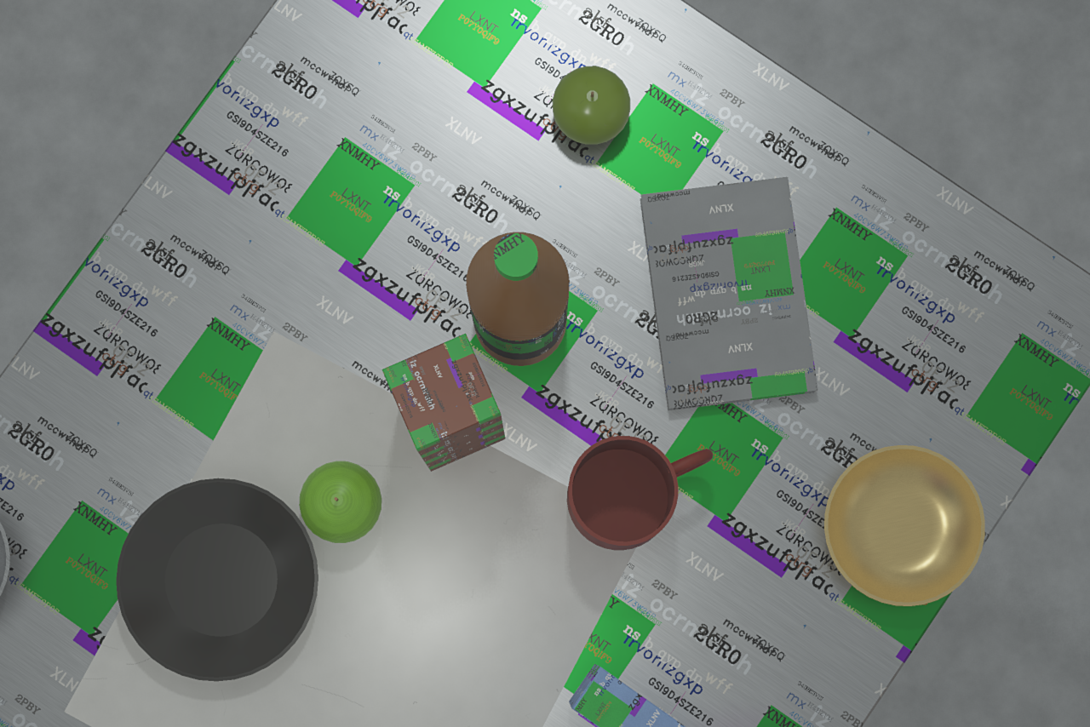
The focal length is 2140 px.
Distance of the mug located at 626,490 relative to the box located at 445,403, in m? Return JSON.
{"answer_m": 0.25}
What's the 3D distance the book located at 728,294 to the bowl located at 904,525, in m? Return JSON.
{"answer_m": 0.24}
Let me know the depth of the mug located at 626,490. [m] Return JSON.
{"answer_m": 1.73}
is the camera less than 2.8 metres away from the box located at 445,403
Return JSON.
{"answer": true}
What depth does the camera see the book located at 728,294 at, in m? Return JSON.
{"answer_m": 1.74}
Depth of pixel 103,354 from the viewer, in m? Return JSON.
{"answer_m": 1.75}
